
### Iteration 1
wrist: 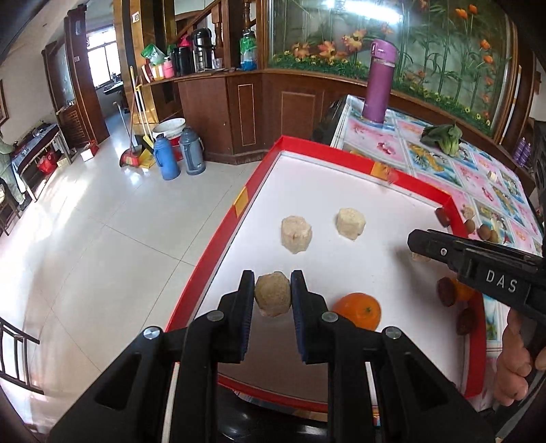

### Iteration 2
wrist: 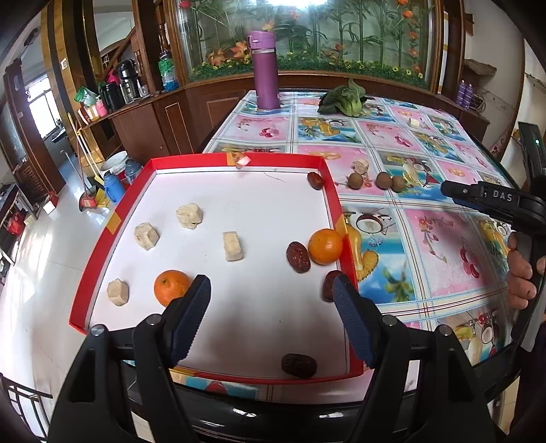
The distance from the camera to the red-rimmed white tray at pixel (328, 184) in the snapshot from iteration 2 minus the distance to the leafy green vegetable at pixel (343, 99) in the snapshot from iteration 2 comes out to -17.1cm.
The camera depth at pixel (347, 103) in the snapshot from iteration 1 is 48.7cm.
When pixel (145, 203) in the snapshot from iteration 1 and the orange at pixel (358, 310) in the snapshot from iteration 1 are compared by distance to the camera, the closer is the orange at pixel (358, 310) in the snapshot from iteration 1.
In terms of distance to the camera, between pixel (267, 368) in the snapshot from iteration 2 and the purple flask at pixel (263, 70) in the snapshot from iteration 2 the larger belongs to the purple flask at pixel (263, 70) in the snapshot from iteration 2.
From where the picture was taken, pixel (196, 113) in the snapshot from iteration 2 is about 128.1cm away.
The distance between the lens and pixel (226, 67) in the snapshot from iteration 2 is 106.2cm.
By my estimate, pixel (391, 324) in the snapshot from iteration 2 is 6.8cm from the camera.
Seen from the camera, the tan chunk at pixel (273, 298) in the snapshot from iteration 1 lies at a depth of 10.9cm.
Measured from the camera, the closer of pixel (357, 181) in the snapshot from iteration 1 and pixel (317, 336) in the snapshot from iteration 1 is pixel (317, 336) in the snapshot from iteration 1.
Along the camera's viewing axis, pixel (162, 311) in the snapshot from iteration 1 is 84.7cm out.
